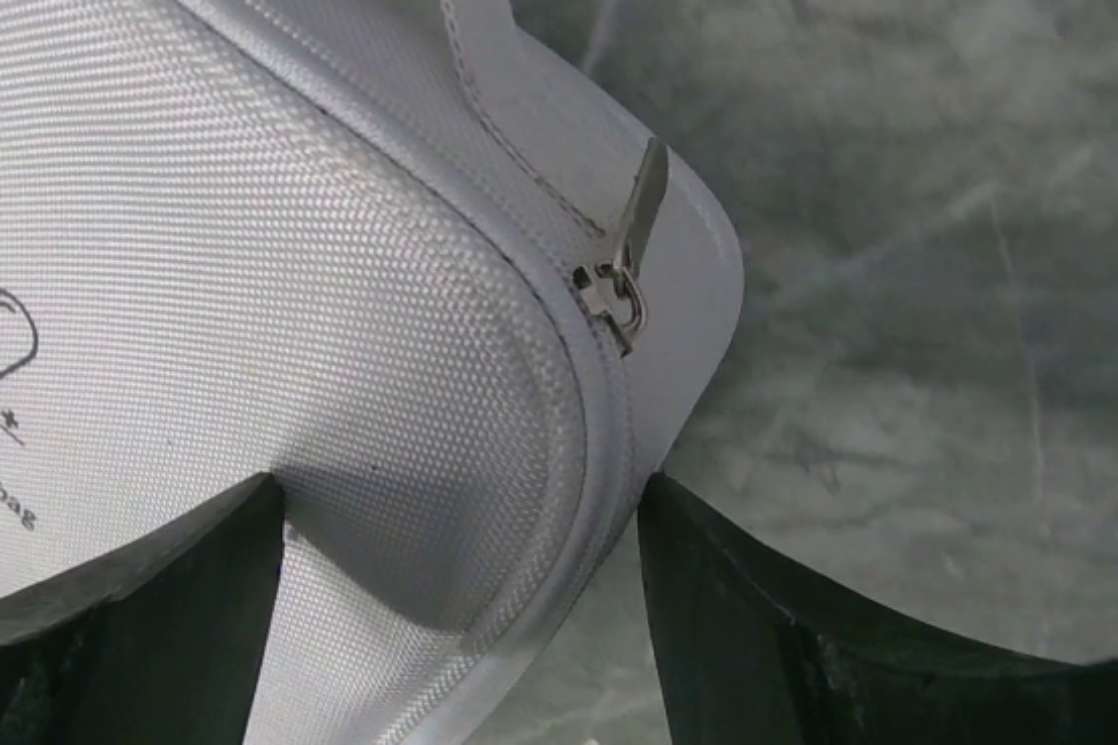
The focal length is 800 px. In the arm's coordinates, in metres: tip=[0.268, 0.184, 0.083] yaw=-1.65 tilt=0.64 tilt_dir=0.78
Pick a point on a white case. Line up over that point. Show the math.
White case: at (210, 202)
Going straight down, the gripper lands at: (459, 490)
Gap right in the picture ~ -0.035 m
Gap up in the picture ~ 0.053 m
Picture right, in the arm's axes = (cos(yaw), sin(yaw)) = (cos(-1.65), sin(-1.65)) = (-0.079, -0.997)
Picture up, in the arm's axes = (-sin(yaw), cos(yaw)) = (0.997, -0.079)
Move = gap right * picture right + gap up * picture up = -0.035 * (-0.079, -0.997) + 0.053 * (0.997, -0.079) = (0.056, 0.031) m
Goal = tip + move = (0.268, 0.184) + (0.056, 0.031) = (0.324, 0.215) m
Length of the move = sqrt(0.056**2 + 0.031**2) = 0.064 m
Lined up before moving (within 0.02 m)? 0.064 >= 0.02, so no
